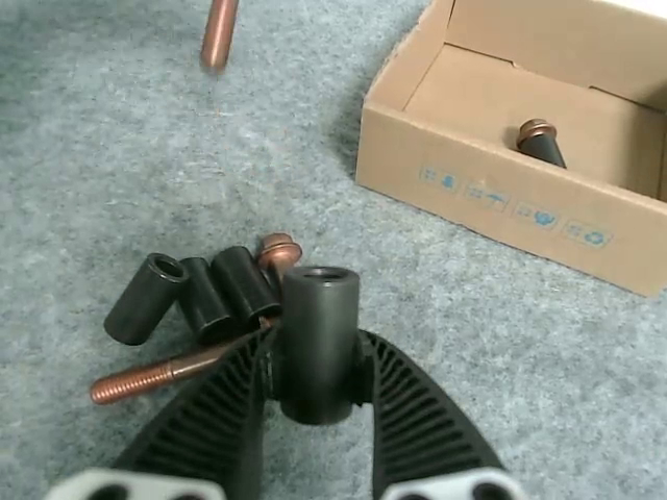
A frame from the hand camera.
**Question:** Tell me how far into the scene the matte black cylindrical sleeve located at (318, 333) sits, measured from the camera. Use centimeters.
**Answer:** around 11.3 cm

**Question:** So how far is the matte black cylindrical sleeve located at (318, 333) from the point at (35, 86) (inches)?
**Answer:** around 10.2 in

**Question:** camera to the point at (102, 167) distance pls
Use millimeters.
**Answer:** around 238 mm

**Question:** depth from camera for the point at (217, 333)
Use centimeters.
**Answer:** around 18.3 cm

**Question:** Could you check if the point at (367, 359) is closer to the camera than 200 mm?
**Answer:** yes

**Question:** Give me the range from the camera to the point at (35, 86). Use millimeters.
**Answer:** around 270 mm

